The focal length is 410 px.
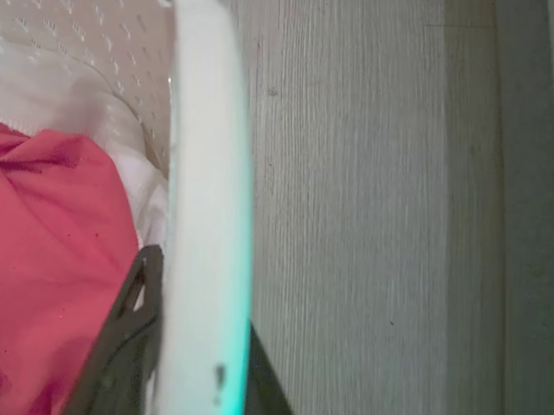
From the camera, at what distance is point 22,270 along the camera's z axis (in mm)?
144

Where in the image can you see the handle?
(207, 164)

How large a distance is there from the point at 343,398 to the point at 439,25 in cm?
24.1

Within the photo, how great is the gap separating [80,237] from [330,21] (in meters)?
0.222

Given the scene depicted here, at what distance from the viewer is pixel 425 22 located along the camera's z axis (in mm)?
292

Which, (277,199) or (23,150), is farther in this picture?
(277,199)

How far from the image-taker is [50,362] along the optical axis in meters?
0.143

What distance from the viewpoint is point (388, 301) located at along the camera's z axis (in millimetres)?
269

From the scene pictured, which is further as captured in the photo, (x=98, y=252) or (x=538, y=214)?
(x=538, y=214)

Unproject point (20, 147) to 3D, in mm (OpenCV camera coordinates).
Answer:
(-107, -25, 154)

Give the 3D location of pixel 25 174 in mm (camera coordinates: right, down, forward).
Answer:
(-104, -14, 154)

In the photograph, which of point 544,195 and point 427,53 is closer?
point 544,195

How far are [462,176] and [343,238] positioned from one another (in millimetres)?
81

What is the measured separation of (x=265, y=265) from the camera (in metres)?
0.265

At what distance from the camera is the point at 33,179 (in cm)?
15.4

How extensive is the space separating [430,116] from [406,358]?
0.148m

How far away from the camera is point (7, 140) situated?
0.511 feet

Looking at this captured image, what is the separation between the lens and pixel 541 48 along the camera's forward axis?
0.186m
